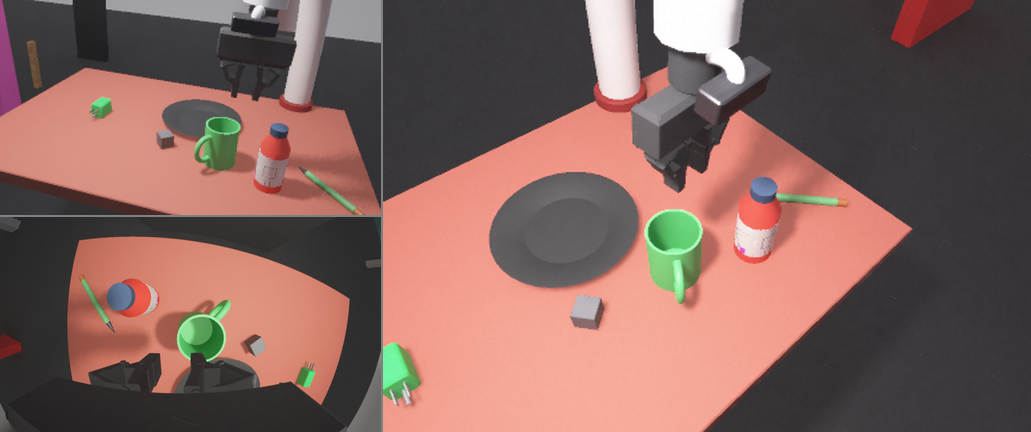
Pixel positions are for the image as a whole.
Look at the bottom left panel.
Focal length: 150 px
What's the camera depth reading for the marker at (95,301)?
24.4 centimetres
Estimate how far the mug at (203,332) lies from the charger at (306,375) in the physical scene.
29.0 centimetres
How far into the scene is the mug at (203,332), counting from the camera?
27.1 centimetres
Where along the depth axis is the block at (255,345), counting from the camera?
25.5 centimetres
